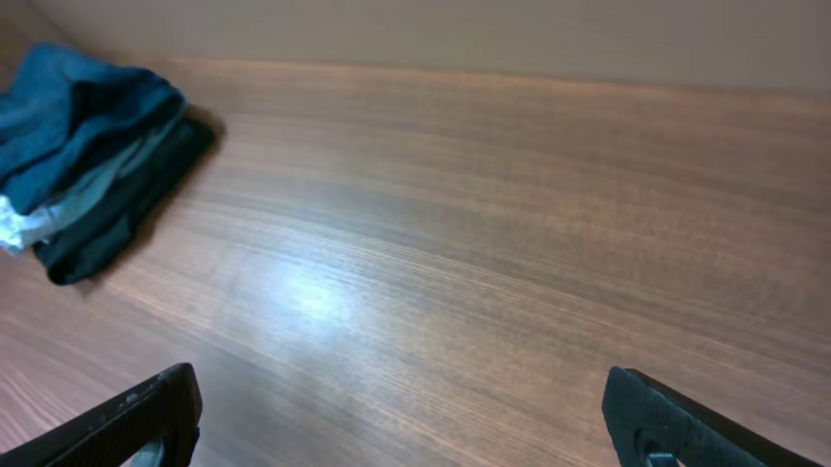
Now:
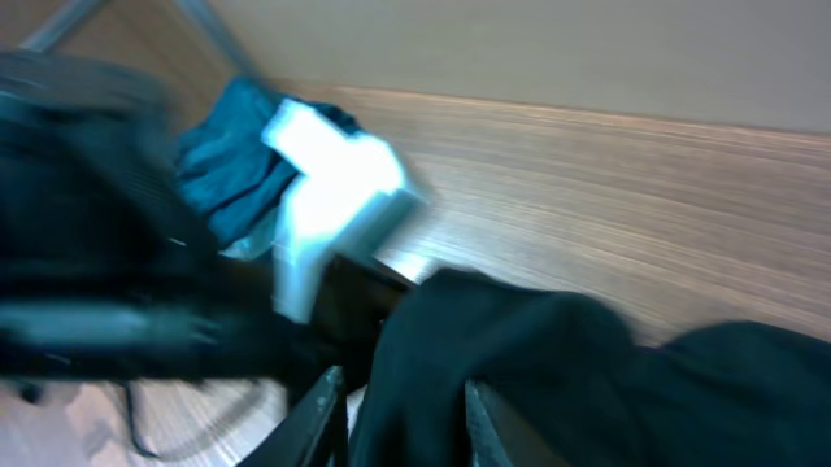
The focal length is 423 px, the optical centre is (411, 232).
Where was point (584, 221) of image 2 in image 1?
[372, 161]
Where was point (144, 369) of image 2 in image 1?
moved
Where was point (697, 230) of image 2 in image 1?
[454, 158]
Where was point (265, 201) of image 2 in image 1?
[67, 164]
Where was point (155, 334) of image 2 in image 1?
out of view
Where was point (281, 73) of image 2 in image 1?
[110, 45]
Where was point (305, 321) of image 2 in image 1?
moved
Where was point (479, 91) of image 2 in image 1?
[295, 55]
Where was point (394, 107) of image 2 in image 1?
[221, 74]
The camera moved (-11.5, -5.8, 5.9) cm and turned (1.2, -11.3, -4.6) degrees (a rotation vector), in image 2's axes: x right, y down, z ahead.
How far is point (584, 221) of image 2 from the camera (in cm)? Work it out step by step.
Same point in image 1: (372, 161)
Lens distortion: small
With the camera's turn undone = (372, 161) rotated by (-1.2, 11.3, 4.6) degrees = (461, 170)
Disparity in x = 461 − 584 = -123 px
Pixels from centre = 461 − 411 = 50 px
Depth = (focal length × move right − pixels from centre × move ahead) ÷ disparity = (423 × (-11.5) − 50 × 5.9) ÷ (-123) = (-4864.5 − 295) ÷ (-123) = -5159.5 ÷ (-123) = 41.9 cm
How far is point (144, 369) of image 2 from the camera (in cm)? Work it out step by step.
Same point in image 1: it moved, so can't triangulate
Depth by eye ≈ 15.9 cm
